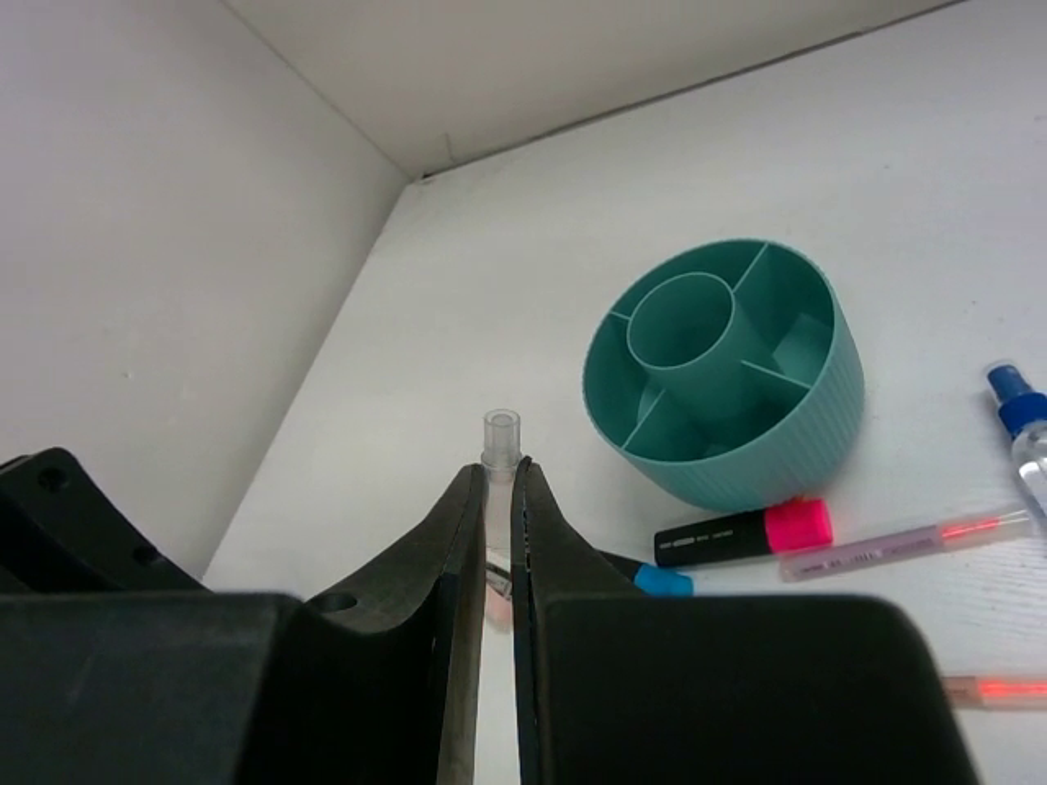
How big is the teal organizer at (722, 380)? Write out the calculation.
Real size ≈ 14.2 cm
Opposite edges: (598, 429), (850, 332)
Size in pixels = √((850 − 598)² + (429 − 332)²) = 270 px
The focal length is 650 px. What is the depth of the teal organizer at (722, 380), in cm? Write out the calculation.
Distance from the camera = focal length × real size / size in pixels = 650 × 14.2 / 270 = 34.2 cm
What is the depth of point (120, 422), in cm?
70.2
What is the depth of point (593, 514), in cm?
46.0
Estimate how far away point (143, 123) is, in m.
0.725
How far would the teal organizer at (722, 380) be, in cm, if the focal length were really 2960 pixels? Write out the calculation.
Distance from the camera = focal length × real size / size in pixels = 2960 × 14.2 / 270 = 155.7 cm
